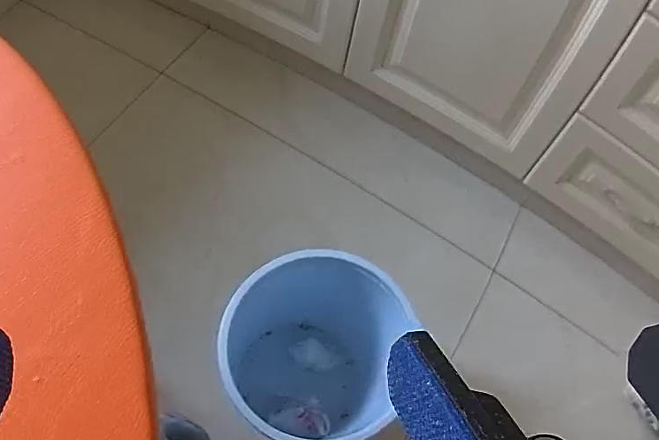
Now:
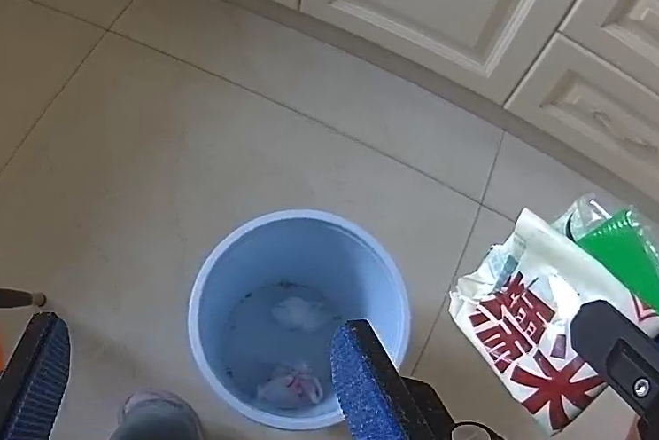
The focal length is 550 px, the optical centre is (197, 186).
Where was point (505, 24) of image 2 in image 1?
[530, 102]
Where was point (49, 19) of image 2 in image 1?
[107, 56]
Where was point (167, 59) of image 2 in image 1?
[215, 108]
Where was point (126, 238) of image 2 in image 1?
[159, 267]
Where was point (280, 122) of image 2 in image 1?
[314, 178]
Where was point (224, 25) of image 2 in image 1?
[271, 82]
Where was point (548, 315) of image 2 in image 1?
moved
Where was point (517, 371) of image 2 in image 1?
moved
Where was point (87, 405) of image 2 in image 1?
hidden
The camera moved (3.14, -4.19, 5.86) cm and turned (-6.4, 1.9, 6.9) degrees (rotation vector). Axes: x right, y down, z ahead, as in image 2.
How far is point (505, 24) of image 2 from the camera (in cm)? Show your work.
Same point in image 1: (530, 102)
Lens distortion: too large to triangulate
Depth by eye ≈ 71.2 cm
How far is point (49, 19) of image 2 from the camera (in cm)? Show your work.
Same point in image 1: (107, 56)
Lens distortion: too large to triangulate
Depth by eye ≈ 111.8 cm
